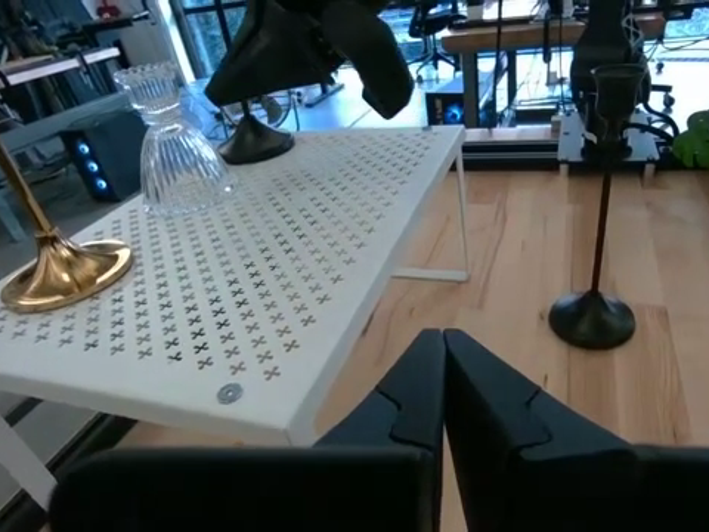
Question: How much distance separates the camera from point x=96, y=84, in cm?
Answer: 370

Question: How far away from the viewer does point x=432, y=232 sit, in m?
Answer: 0.59

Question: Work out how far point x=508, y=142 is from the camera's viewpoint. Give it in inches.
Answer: 29

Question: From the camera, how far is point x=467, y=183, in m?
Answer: 0.69

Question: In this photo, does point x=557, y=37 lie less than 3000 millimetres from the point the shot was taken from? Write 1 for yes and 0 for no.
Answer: 1

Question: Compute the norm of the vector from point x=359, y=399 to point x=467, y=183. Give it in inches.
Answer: 16

